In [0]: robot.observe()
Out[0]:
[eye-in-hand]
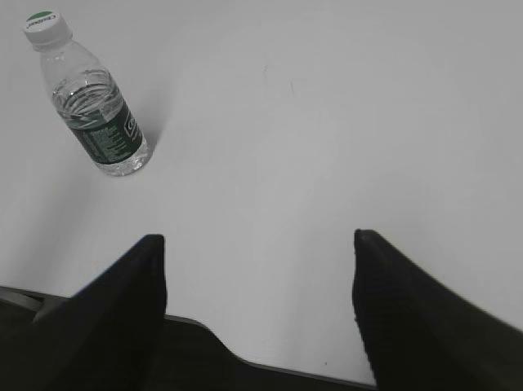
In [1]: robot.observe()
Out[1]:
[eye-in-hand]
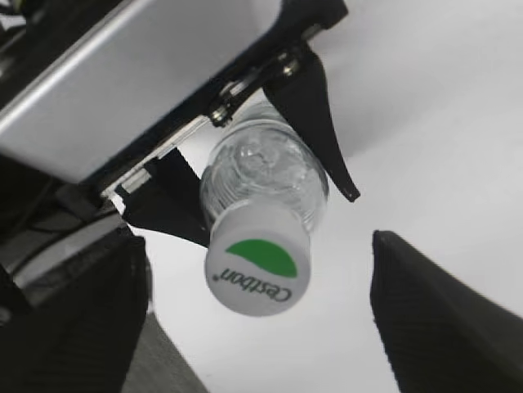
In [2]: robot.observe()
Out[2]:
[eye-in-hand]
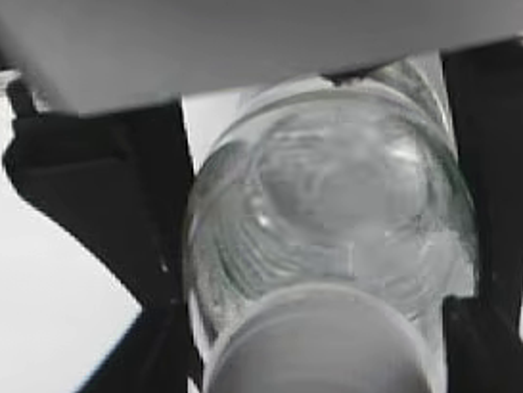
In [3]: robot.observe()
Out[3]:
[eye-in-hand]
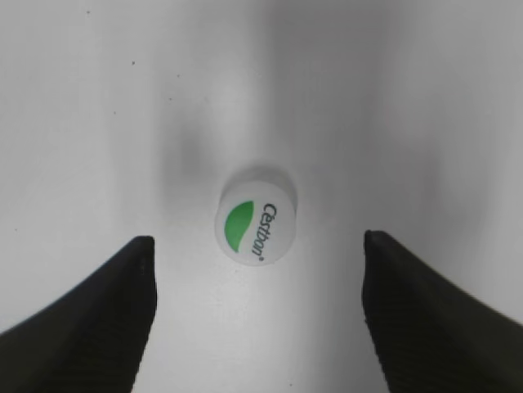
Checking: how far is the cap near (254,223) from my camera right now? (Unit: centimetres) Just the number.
14.9
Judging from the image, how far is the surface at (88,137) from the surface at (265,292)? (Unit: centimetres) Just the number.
9.5
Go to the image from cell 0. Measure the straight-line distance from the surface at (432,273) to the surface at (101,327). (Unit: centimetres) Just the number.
31.4
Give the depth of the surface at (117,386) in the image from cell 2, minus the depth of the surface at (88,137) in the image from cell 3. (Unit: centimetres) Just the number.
-5.8
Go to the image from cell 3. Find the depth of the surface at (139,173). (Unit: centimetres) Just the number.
15.8
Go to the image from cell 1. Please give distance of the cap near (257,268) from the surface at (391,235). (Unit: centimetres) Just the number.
3.8
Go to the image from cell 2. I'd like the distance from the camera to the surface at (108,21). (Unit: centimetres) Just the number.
7.8
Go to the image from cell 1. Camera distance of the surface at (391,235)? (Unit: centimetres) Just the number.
11.2
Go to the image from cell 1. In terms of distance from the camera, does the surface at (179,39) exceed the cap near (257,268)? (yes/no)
No
